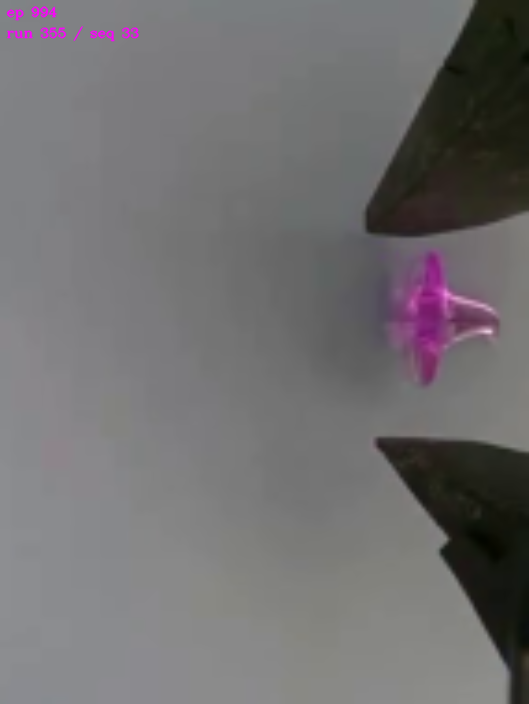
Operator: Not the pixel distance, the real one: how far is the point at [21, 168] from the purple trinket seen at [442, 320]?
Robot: That's roughly 3.2 inches.
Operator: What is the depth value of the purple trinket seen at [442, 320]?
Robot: Estimated at 4.7 inches.
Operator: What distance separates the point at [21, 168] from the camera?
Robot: It's about 4.3 inches away.
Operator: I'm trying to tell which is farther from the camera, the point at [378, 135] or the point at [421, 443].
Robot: The point at [378, 135] is farther.
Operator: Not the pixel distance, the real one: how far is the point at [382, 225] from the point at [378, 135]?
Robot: That's roughly 1.0 inches.
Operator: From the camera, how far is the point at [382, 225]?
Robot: Its depth is about 4.1 inches.
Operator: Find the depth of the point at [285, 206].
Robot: That's 4.6 inches.
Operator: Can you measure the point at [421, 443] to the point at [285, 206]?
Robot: That's roughly 2.1 inches.
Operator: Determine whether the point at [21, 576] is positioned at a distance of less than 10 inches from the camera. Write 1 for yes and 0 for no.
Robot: 1
